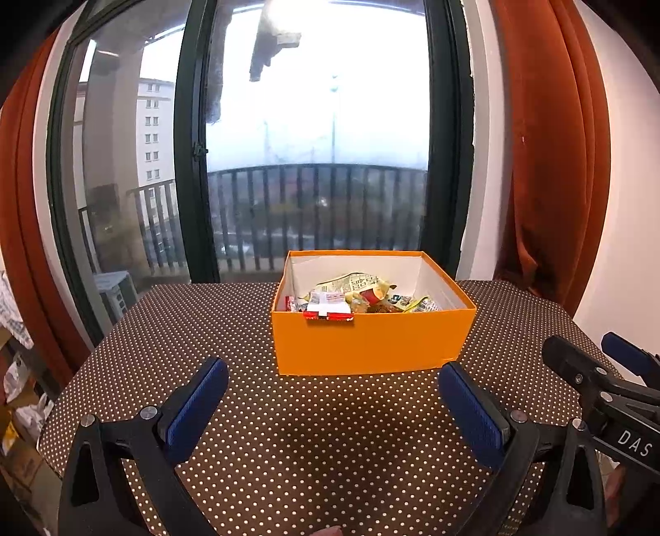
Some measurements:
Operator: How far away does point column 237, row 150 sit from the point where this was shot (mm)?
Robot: 659 mm
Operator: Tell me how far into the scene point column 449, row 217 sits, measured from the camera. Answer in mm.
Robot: 747 mm
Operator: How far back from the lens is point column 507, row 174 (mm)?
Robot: 567 mm
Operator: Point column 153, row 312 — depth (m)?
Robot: 0.498 m
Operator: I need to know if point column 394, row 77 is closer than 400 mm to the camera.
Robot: no
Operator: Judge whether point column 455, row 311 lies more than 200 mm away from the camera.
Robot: yes
